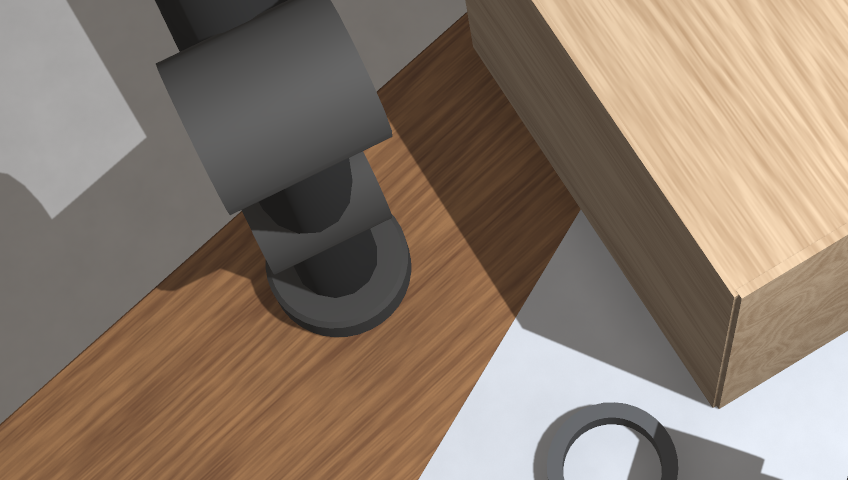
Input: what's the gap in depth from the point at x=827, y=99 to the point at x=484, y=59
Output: Approximately 0.35m
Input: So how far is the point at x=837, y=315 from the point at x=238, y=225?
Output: Approximately 0.49m
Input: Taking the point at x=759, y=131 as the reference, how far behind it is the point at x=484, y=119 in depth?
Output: Approximately 0.35m
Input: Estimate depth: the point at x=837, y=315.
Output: Approximately 1.50m
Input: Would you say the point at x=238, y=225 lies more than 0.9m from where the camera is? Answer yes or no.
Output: Yes
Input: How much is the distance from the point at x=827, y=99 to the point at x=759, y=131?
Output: Approximately 0.05m
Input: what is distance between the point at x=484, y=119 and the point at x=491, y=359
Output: Approximately 0.20m
